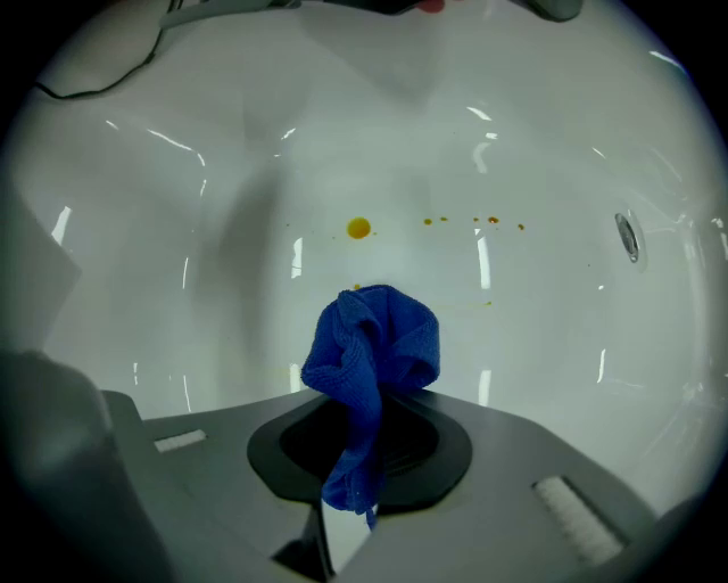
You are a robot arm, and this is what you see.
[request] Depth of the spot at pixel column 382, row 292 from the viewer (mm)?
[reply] The depth is 115 mm.
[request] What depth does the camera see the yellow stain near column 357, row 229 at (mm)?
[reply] Somewhere near 124 mm.
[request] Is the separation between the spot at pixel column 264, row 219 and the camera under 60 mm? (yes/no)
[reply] No
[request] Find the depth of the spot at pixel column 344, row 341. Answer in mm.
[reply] Estimated at 87 mm.
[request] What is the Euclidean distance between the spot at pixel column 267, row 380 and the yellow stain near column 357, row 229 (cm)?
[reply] About 14.3 cm apart.
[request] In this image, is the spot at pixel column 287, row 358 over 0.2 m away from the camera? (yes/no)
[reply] No
